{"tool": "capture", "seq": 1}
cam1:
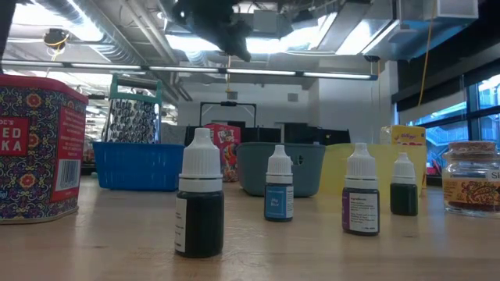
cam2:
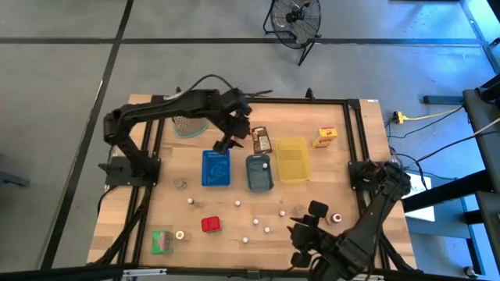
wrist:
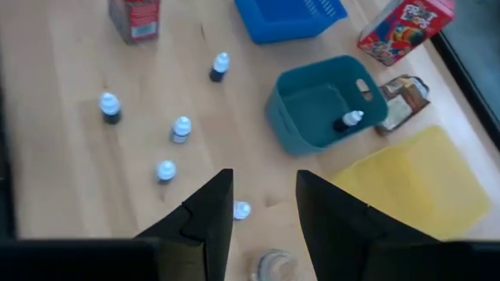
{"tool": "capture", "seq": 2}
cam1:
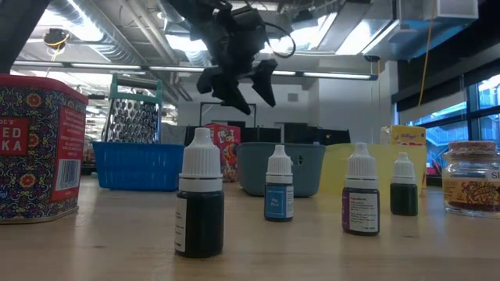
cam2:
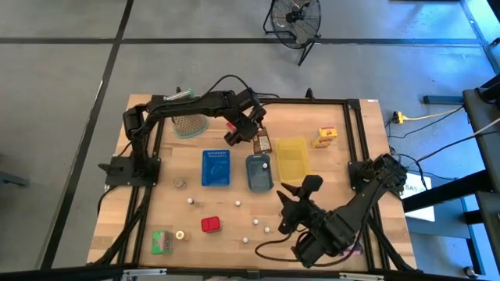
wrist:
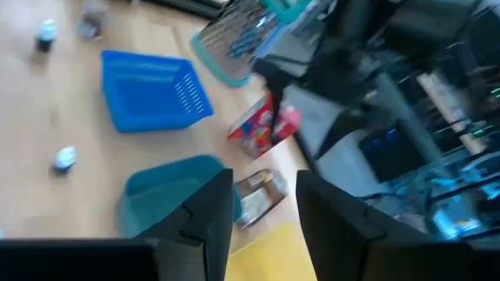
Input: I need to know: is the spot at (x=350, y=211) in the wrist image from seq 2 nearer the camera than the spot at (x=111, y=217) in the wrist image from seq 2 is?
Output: yes
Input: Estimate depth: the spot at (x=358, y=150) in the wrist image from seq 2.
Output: 115.7 inches
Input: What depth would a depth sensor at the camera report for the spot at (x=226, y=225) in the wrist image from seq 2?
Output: 3.3 inches
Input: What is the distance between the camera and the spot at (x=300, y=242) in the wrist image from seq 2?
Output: 16.4 inches
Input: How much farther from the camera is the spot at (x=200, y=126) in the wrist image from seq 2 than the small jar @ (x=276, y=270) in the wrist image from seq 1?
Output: 9.8 inches
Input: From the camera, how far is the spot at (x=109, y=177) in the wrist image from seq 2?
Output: 14.1 inches
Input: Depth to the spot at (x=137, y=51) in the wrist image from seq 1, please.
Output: 13.7 inches
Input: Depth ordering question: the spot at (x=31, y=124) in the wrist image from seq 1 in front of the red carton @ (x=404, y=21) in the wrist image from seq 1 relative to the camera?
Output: yes
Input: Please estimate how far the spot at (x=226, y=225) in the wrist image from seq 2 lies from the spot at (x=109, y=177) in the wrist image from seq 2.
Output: 12.8 inches
